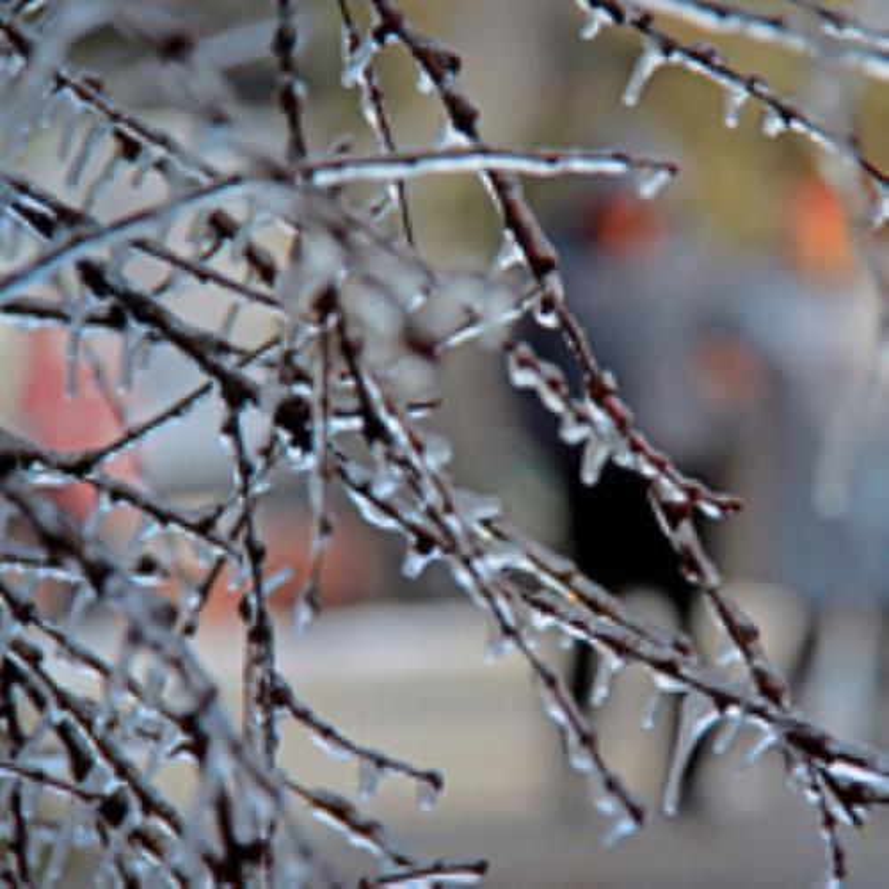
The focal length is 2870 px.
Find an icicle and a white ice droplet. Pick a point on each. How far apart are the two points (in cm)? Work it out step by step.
Icicle: pixel (687, 744), depth ≈ 65.9 cm
White ice droplet: pixel (642, 72), depth ≈ 66.2 cm
Difference across the image ≈ 15.5 cm
Depth difference = 66.2 - 65.9 = 0.3 cm
Distance = √(difference across the image² + depth difference²) = √(15.5² + 0.3²) = 15.5 cm
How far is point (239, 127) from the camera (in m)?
0.571
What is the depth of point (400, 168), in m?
0.594
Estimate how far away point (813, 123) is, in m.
0.653
